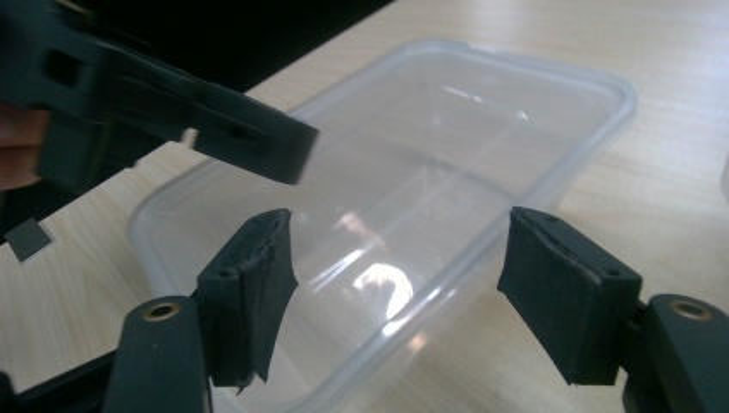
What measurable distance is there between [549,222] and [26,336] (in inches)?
10.04

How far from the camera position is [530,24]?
12.98 inches

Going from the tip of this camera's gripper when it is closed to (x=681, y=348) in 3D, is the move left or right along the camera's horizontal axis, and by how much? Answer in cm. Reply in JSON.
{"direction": "right", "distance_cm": 3.9}

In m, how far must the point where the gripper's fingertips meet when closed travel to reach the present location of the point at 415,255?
0.077

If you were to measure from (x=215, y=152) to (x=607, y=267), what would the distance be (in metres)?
0.100

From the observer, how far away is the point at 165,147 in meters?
0.302

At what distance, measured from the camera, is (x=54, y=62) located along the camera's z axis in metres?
0.098

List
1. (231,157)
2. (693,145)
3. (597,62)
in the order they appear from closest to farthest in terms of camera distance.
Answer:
1. (231,157)
2. (693,145)
3. (597,62)

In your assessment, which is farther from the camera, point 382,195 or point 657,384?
point 382,195

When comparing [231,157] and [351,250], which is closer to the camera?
[231,157]

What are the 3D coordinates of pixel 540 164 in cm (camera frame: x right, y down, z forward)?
(9.9, -2.3, 20.9)

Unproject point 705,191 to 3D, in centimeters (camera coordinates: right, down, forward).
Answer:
(16.4, -0.7, 17.8)

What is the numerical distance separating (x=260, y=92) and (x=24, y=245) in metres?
0.207

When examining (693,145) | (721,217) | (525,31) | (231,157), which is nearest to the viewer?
(231,157)

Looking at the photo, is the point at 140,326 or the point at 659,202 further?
the point at 659,202

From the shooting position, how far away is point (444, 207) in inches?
7.95

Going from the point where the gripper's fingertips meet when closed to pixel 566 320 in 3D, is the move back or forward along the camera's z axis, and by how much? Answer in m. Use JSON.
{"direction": "back", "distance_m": 0.036}

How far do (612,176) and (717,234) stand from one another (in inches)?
1.94

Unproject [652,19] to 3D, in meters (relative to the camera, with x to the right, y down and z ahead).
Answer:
(0.231, -0.149, 0.297)

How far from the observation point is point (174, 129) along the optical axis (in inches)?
4.15

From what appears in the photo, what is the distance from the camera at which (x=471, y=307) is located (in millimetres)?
161

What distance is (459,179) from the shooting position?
0.213 m

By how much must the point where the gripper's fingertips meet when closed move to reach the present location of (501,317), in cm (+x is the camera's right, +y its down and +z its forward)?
(4.8, 4.0, 4.3)

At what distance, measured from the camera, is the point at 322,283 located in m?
0.184

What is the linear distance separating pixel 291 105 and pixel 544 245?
0.873ft

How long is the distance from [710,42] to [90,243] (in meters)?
0.441

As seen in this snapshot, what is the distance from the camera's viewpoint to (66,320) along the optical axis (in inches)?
7.80
